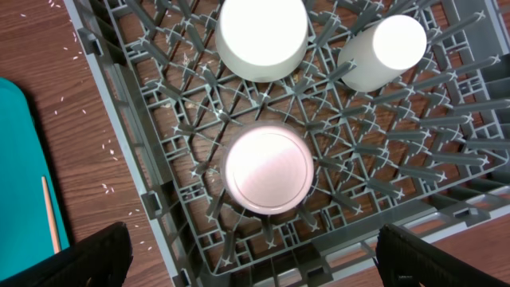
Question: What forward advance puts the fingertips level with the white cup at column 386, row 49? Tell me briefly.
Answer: Roughly 20.6 centimetres.

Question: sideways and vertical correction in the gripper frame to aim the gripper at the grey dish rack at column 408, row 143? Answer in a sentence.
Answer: It's 22.2 centimetres to the right and 8.3 centimetres down in the gripper's frame.

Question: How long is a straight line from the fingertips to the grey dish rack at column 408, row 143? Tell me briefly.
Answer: I'd put it at 35.6 centimetres.

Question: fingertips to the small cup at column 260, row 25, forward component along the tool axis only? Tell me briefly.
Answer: Approximately 23.6 centimetres.

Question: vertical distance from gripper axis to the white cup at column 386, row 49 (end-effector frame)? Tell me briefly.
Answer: A correction of 4.9 centimetres up.

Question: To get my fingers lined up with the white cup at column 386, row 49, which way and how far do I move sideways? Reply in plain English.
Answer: For the white cup at column 386, row 49: 13.5 centimetres to the right.

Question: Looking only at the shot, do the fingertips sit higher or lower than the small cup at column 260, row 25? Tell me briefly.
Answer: In the shot, the fingertips appear lower than the small cup at column 260, row 25.

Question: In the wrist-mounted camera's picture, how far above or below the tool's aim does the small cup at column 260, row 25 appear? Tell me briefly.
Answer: Just 7.1 centimetres up.

